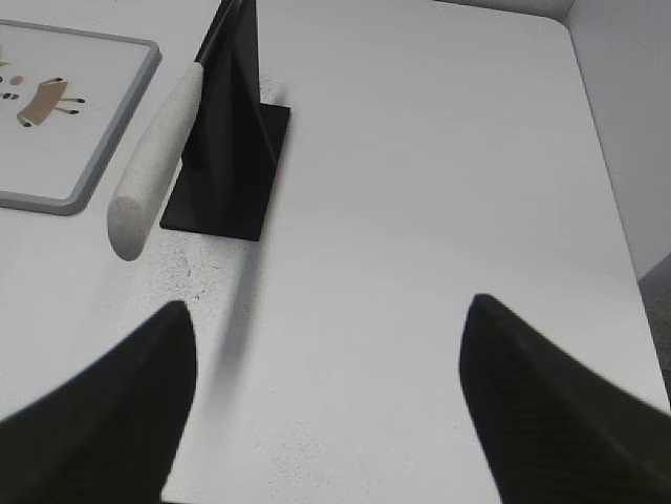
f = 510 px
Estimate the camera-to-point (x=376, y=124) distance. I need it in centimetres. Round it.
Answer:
50 cm
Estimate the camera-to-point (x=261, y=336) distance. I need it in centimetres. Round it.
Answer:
36 cm
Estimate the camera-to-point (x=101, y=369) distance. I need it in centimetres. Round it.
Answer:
9 cm
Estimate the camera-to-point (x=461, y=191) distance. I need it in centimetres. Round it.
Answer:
46 cm
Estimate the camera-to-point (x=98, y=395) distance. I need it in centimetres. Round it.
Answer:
8 cm
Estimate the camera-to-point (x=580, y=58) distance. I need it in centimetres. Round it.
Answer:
59 cm
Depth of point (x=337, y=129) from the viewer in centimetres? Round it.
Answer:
49 cm
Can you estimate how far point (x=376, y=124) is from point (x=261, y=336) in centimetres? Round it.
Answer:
24 cm
